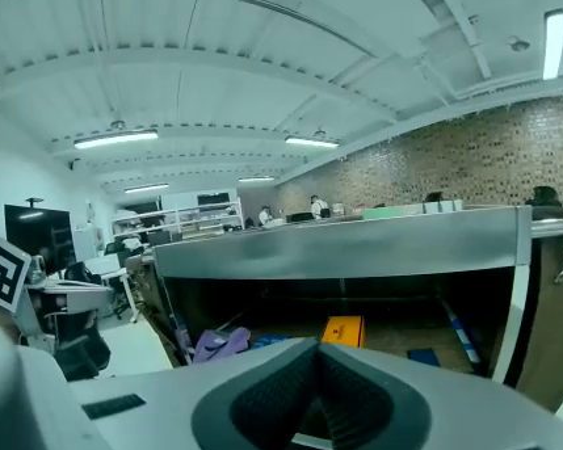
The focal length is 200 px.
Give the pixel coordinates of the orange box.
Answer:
[341, 331]

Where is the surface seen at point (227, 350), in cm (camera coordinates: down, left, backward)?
(32.6, 15.4, -46.8)

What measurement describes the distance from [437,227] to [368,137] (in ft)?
14.105

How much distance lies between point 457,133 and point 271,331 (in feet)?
12.584

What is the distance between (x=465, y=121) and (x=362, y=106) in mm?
1733

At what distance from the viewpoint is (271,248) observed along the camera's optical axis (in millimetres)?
310

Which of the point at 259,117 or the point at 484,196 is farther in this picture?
the point at 259,117

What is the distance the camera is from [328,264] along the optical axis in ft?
0.885

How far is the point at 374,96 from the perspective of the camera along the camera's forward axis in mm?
2678

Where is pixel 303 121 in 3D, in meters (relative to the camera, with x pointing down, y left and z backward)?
(-1.952, -0.361, -3.522)

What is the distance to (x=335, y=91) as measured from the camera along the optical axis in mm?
2441

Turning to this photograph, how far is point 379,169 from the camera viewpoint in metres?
3.657

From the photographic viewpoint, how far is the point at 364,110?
10.196ft

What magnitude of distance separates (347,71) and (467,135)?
216.6 centimetres

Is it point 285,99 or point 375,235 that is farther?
point 285,99

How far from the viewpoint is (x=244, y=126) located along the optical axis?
3541 millimetres

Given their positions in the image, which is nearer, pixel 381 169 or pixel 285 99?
pixel 285 99

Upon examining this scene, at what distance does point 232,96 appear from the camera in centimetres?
256.6
